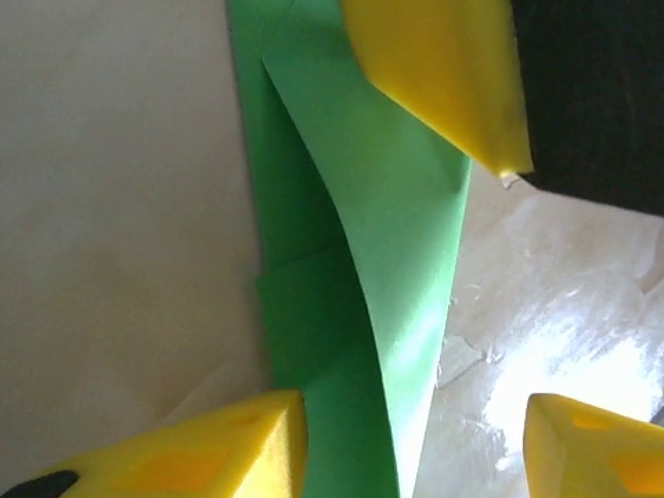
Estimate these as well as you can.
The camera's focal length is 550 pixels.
tool-frame up/down offset to the green sheet located at [360, 191] ... up by 0.033 metres
fingers to the green sheet located at [360, 191] forward along the approach axis ... 0.023 metres
the green sheet located at [360, 191] lateral offset from jaws ... left by 0.010 metres
